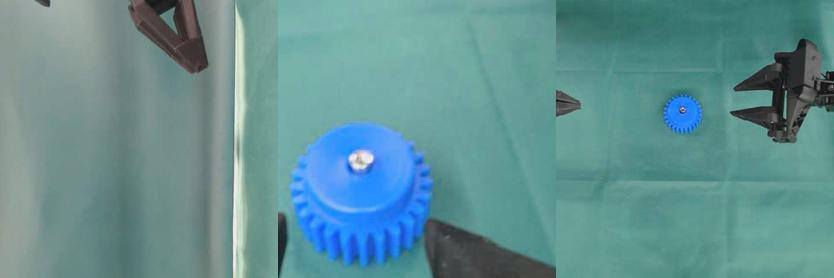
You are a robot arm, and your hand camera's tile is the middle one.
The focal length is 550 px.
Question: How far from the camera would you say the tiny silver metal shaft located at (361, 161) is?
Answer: 11.6 inches

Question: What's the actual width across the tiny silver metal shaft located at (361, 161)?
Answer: 0.5 inches

